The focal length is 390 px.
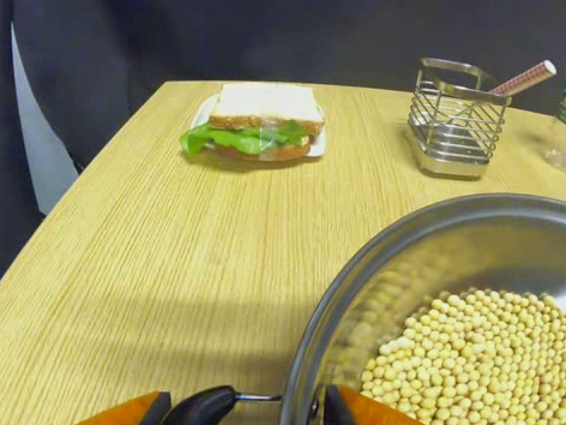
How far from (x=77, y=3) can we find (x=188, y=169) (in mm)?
494

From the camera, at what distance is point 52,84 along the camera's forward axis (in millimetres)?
597

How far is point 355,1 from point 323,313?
60.7 cm

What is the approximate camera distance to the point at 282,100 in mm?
395

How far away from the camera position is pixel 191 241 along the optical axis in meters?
0.28

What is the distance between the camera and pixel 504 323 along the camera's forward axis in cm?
20.1

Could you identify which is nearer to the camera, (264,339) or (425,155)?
(264,339)

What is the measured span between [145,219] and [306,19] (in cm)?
49.5

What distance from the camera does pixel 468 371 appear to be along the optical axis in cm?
17.7

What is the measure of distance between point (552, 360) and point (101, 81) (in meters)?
0.80

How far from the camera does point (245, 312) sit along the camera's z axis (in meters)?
0.23

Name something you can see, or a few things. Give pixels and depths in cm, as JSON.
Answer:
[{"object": "soybeans", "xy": [507, 382], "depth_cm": 17.0}]

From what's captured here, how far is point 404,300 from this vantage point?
0.647ft

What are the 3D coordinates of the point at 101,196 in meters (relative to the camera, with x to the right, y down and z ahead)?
(-0.163, -0.017, 0.318)

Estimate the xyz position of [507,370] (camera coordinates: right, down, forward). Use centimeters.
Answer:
(13.2, 10.1, 17.6)

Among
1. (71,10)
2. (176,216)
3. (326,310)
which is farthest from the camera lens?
(71,10)

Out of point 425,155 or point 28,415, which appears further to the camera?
point 425,155

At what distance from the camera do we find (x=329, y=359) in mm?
141
